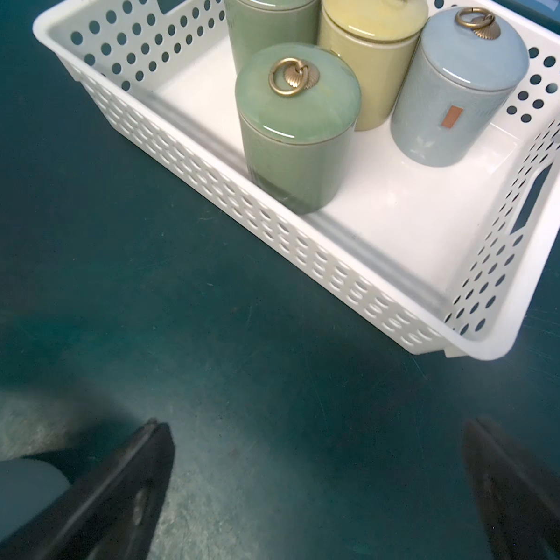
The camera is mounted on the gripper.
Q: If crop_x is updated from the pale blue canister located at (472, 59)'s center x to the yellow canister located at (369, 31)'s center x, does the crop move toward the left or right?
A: Left
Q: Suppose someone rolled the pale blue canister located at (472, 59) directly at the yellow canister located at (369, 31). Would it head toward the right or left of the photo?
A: Left
